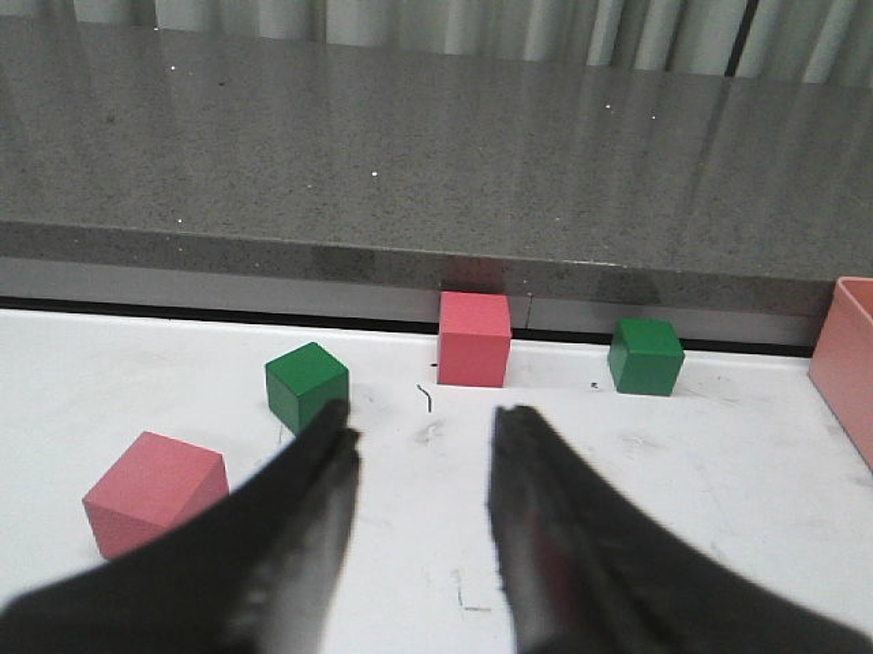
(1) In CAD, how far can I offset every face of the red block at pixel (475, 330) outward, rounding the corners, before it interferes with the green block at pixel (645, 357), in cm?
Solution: 9.9
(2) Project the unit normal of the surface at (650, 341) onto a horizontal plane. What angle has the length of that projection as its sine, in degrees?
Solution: 2
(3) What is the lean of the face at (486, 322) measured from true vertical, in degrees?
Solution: 89
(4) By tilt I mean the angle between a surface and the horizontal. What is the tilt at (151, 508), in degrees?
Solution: 1
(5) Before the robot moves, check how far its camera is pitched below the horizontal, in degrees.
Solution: 38
